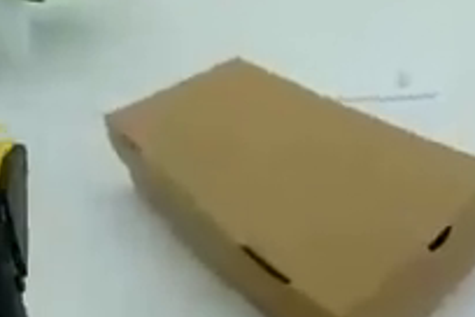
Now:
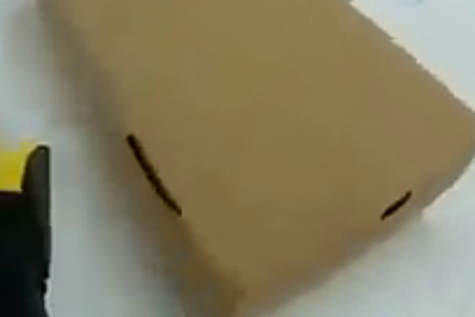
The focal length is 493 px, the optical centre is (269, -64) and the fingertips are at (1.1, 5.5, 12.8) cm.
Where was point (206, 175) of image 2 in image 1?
[299, 254]
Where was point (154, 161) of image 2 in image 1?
[264, 255]
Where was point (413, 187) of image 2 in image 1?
[452, 222]
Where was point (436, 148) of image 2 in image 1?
[461, 191]
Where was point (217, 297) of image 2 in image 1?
out of view
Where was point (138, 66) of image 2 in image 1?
[234, 202]
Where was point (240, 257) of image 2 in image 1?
[335, 295]
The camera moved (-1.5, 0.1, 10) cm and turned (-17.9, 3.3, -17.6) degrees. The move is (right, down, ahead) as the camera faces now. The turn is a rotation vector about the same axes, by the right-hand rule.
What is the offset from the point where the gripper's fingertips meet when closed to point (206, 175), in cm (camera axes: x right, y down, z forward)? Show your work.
In image 1: (299, 254)
Lens distortion: too large to triangulate
Depth ≈ 17.2 cm
Right of the camera ≈ -2.4 cm
Down from the camera ≈ 9.2 cm
From the fingertips = (right, down, depth) - fingertips = (-2.4, 9.2, 17.2) - (1.1, 5.5, 12.8) = (-3.5, 3.7, 4.4) cm
If I closed now, would that point be between the fingertips? no
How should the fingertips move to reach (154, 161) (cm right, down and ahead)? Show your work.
In image 1: (264, 255)
Lens distortion: too large to triangulate
Depth ≈ 17.2 cm
Right of the camera ≈ -4.4 cm
Down from the camera ≈ 8.7 cm
From the fingertips = (right, down, depth) - fingertips = (-4.4, 8.7, 17.2) - (1.1, 5.5, 12.8) = (-5.5, 3.2, 4.4) cm
If I closed now, would that point be between the fingertips? no
